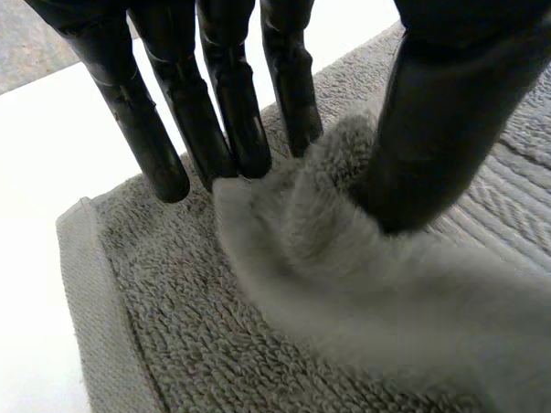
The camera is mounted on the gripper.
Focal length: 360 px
| pixel (56,41) depth from viewpoint (m) | 0.47 |
| pixel (14,46) depth beyond pixel (354,20) (m) | 0.11 |
| distance camera to pixel (20,47) (m) | 0.46 |
| viewer distance to pixel (328,33) (m) | 0.34 |
| real distance pixel (20,47) to pixel (56,41) (m) | 0.04 |
| distance from camera to pixel (40,69) (m) | 0.48 |
